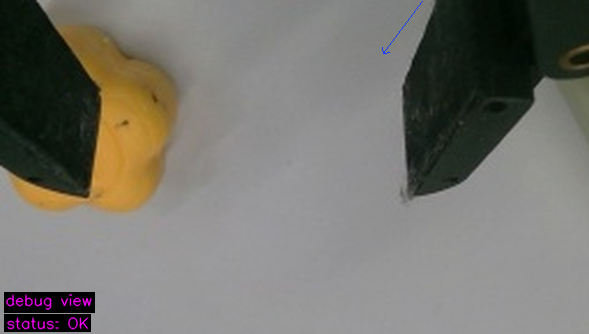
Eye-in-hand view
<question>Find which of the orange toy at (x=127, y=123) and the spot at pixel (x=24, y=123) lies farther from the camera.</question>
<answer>The orange toy at (x=127, y=123).</answer>
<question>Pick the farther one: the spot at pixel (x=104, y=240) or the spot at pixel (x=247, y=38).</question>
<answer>The spot at pixel (x=104, y=240).</answer>
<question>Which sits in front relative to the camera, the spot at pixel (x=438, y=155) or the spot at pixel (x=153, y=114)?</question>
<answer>The spot at pixel (x=438, y=155).</answer>
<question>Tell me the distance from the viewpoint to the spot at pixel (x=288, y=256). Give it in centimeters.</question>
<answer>23.1 centimetres.</answer>
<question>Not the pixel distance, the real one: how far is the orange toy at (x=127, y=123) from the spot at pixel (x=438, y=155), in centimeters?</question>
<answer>10.7 centimetres.</answer>
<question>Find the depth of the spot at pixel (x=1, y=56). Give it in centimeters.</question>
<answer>7.6 centimetres.</answer>
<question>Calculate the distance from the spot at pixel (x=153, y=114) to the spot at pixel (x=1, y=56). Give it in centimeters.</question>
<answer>8.5 centimetres.</answer>
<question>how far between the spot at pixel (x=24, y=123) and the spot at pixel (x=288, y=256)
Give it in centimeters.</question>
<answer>16.3 centimetres.</answer>
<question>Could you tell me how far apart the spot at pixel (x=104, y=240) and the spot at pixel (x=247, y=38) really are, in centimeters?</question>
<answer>11.7 centimetres.</answer>
